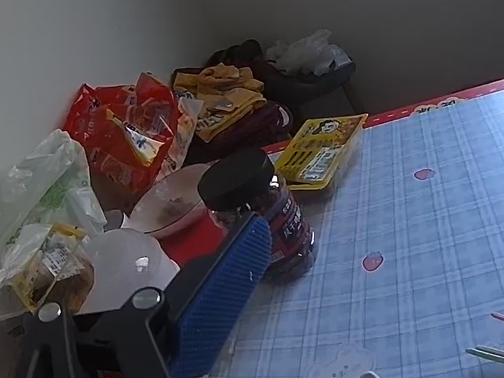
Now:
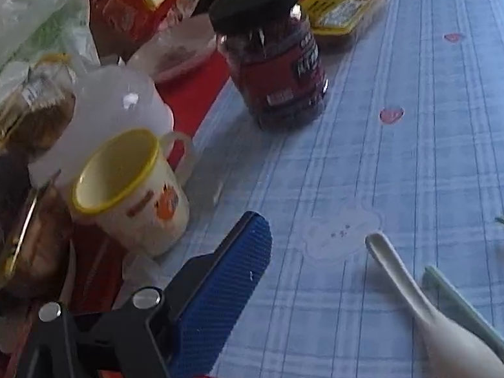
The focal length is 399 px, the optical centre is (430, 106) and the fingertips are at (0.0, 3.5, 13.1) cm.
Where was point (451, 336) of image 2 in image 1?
out of view
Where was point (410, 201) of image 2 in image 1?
[395, 341]
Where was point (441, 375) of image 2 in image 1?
out of view
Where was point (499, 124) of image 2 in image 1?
[468, 260]
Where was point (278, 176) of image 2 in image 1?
[282, 326]
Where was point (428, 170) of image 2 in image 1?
[408, 311]
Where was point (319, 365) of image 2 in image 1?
out of view
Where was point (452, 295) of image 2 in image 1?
out of view
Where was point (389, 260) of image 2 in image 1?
out of view
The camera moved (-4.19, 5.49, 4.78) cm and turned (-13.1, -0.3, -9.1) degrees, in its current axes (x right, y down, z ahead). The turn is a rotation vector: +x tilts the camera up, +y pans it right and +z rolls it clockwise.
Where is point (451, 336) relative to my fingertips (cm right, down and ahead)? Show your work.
Match in image 1: out of view, so can't triangulate
Depth ≈ 20.8 cm
Right of the camera ≈ 1.2 cm
Down from the camera ≈ 13.7 cm
From the fingertips = (right, down, depth) − fingertips = (1.2, 13.7, 20.8) − (0.0, 3.5, 13.1) = (1.2, 10.2, 7.7) cm
Between the fingers? no
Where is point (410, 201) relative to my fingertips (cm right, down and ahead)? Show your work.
Match in image 1: (395, 341)
Lens distortion: too large to triangulate
Depth ≈ 31.2 cm
Right of the camera ≈ -1.6 cm
Down from the camera ≈ 7.6 cm
From the fingertips = (right, down, depth) − fingertips = (-1.6, 7.6, 31.2) − (0.0, 3.5, 13.1) = (-1.6, 4.1, 18.1) cm
Between the fingers? no
